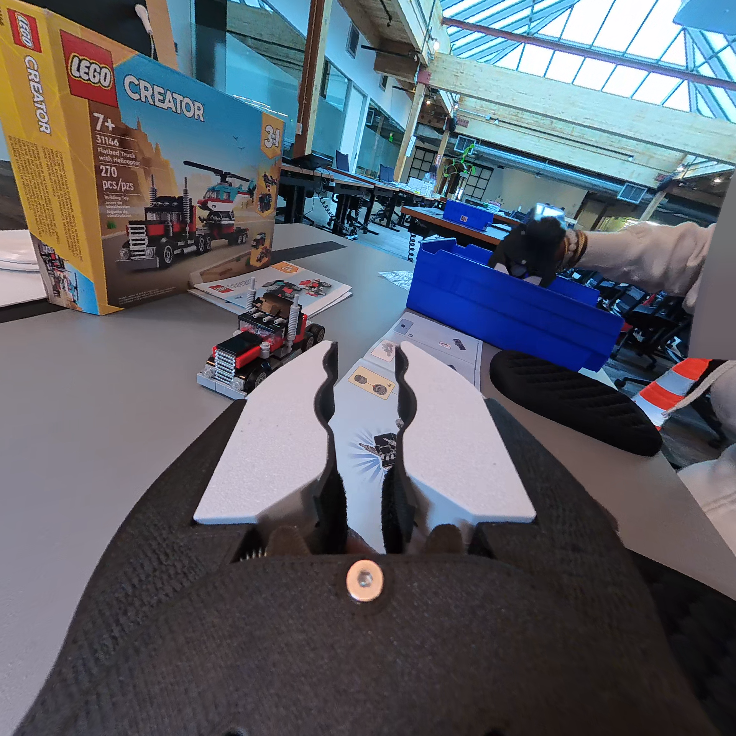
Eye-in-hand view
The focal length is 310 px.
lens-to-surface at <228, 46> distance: 4.05m
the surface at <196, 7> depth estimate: 3.91m
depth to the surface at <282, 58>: 4.54m
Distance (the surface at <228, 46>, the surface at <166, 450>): 6.01m
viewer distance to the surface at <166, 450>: 0.18m
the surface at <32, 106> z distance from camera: 0.19m
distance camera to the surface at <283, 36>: 4.41m
